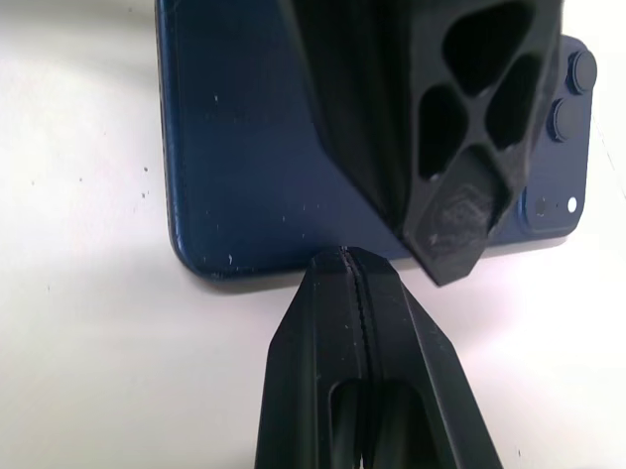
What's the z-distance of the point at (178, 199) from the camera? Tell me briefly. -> The point at (178, 199) sits about 86 millimeters away.
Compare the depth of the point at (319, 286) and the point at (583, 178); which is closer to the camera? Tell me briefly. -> The closer one is the point at (319, 286).
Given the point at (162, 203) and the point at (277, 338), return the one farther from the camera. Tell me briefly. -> The more distant is the point at (162, 203).
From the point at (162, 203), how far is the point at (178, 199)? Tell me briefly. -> Around 16 millimeters.
